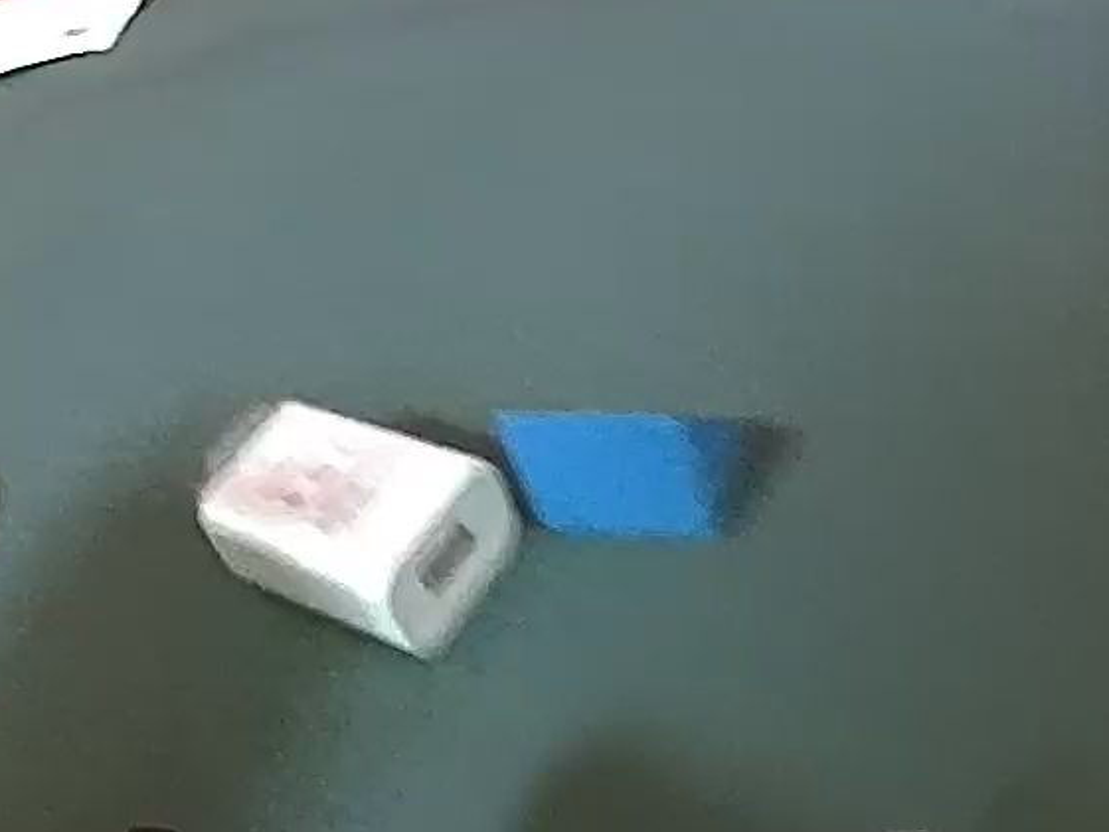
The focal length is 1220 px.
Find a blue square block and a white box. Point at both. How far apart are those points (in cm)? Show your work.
Blue square block: pixel (590, 471), depth ≈ 18.6 cm
White box: pixel (370, 524), depth ≈ 18.2 cm
Difference across the image ≈ 3.4 cm
Depth difference = 18.6 − 18.2 = 0.4 cm
Distance = √(difference across the image² + depth difference²) = √(3.4² + 0.4²) = 3.4 cm
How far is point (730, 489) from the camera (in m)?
0.20
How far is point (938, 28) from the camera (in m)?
0.28
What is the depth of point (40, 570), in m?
0.23
